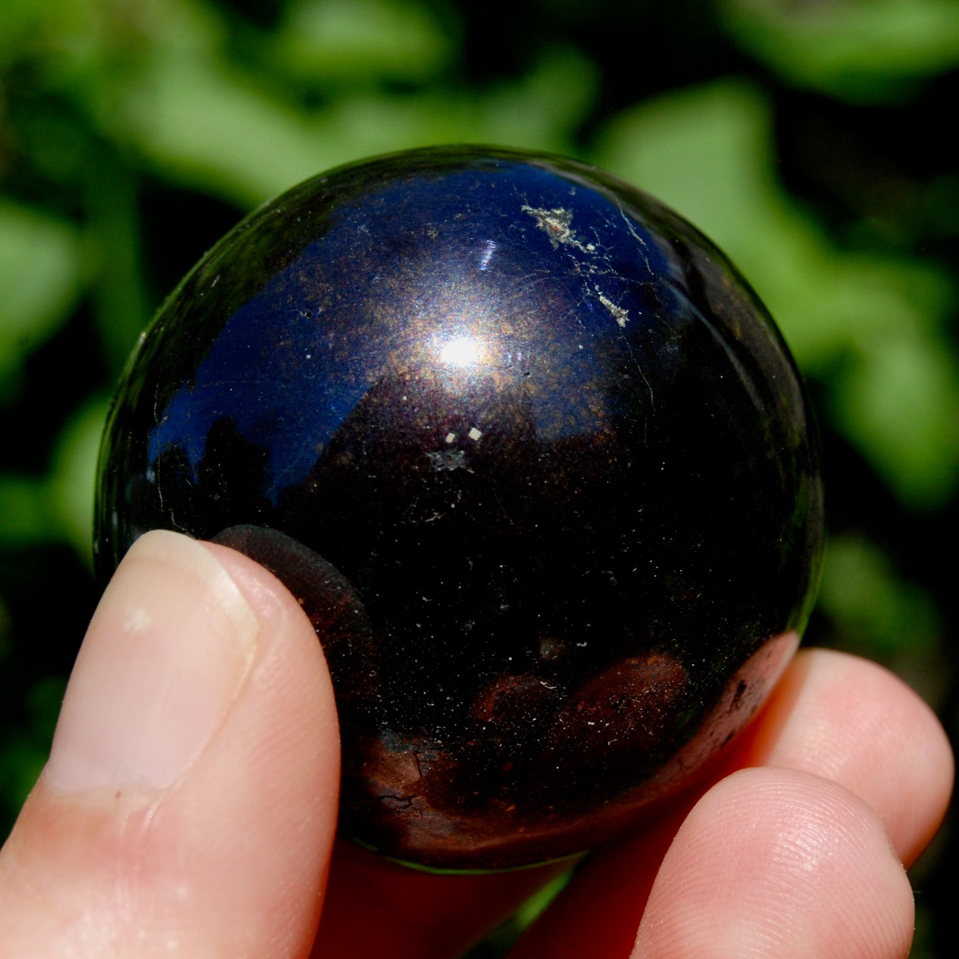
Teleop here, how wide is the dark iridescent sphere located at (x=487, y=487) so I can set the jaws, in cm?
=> approximately 4.4 cm
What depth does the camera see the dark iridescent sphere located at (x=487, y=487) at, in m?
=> approximately 0.108 m
